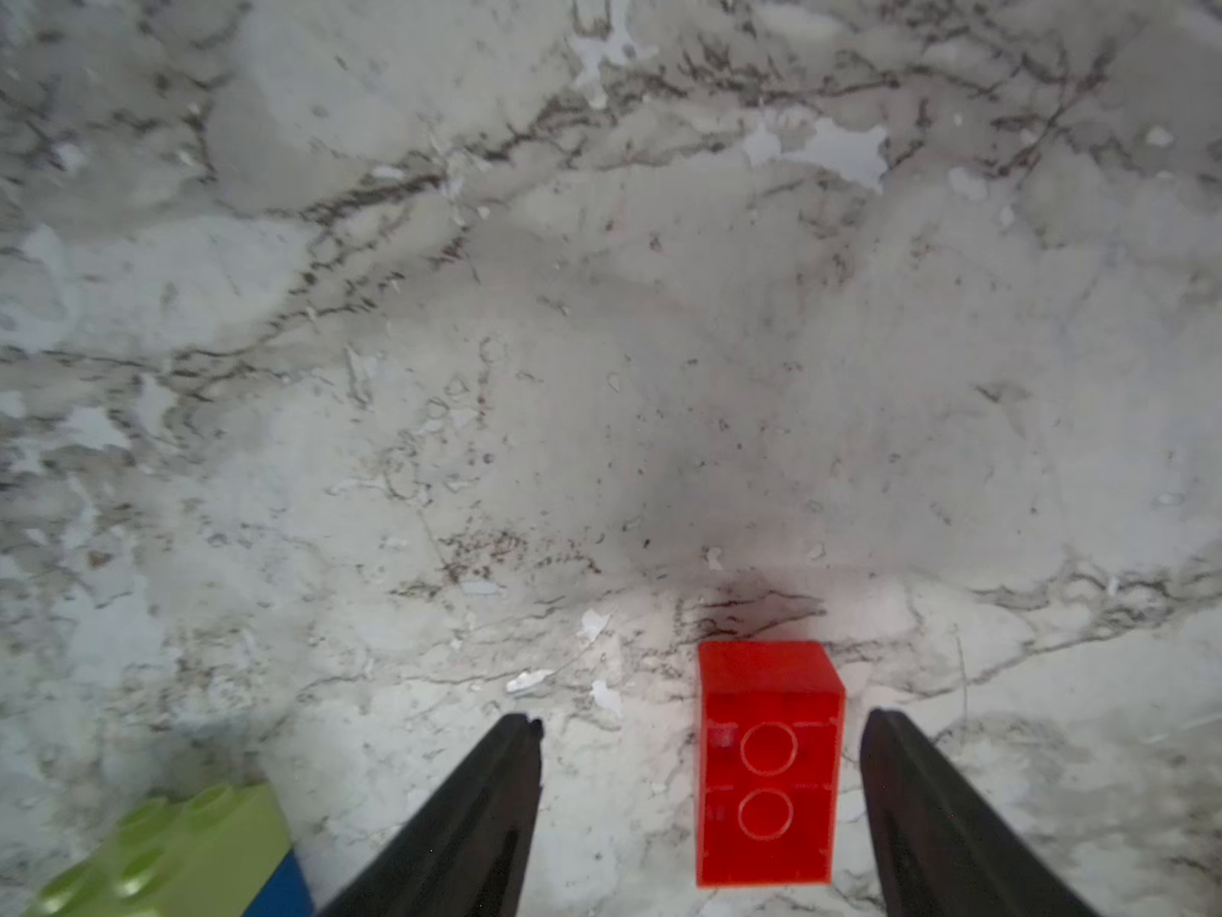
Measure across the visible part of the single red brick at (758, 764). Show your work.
True span ≈ 3.2 cm
Edge pixels: (698, 764), (839, 765)
Span in pixels = √((839 - 698)² + (765 - 764)²) = 141 px
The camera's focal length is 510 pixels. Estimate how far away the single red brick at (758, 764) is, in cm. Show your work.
Depth = focal length × true span / span in pixels = 510 × 3.2 / 141 = 11.6 cm
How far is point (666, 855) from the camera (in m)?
0.14
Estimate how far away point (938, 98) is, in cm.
11.6
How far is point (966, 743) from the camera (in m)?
0.14
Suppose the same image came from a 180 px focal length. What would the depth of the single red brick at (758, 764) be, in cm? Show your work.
Depth = focal length × true span / span in pixels = 180 × 3.2 / 141 = 4.1 cm
